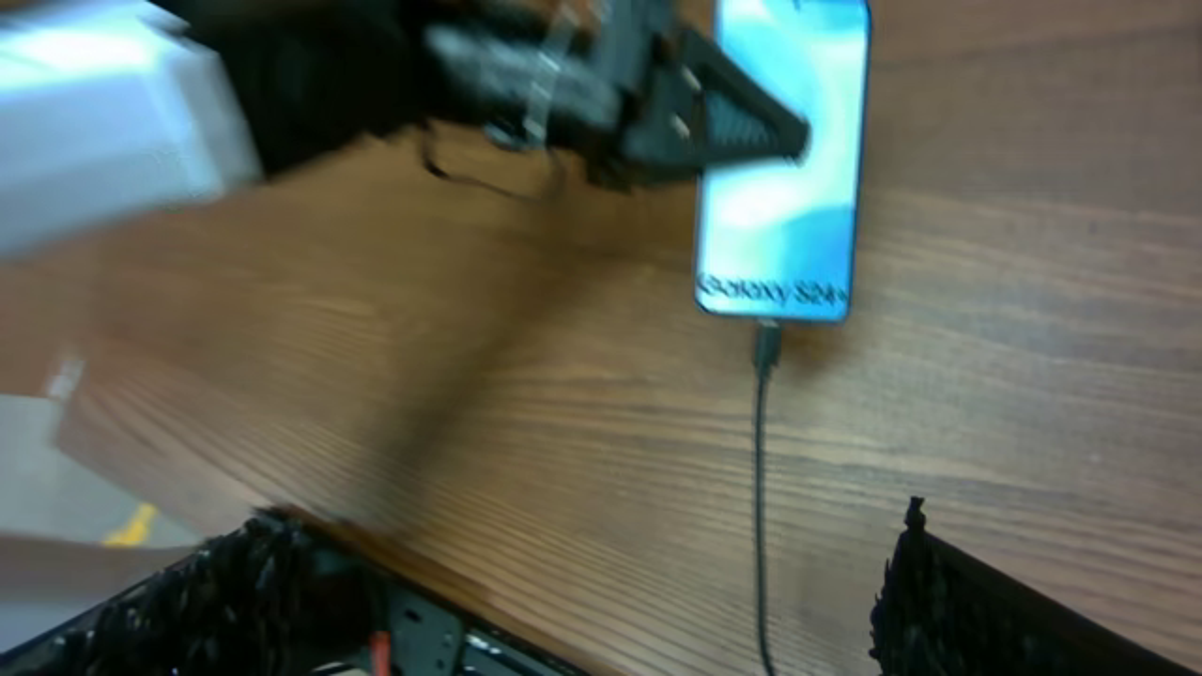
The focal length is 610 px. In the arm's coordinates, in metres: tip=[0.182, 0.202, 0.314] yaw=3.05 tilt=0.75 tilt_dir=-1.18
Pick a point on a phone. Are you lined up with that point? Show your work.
Phone: at (778, 203)
Going straight down, the gripper lands at: (797, 495)
Offset right in the picture ≈ 0.011 m, ignoring height (the point only appears left of the landing spot because of the viewpoint)
Offset up in the picture ≈ 0.142 m
Picture right, in the arm's axes = (cos(yaw), sin(yaw)) = (cos(3.05), sin(3.05)) = (-0.996, 0.091)
Picture up, in the arm's axes = (-sin(yaw), cos(yaw)) = (-0.091, -0.996)
Move = offset right · picture right + offset up · picture up = 0.011 · (-0.996, 0.091) + 0.142 · (-0.091, -0.996) = (-0.024, -0.140) m
Goal = tip + move = (0.182, 0.202) + (-0.024, -0.140) = (0.158, 0.062) m
Length of the move = √((-0.024)² + (-0.140)²) = 0.142 m
Lined up (within 0.02 m)? 0.142 ≥ 0.02, so no
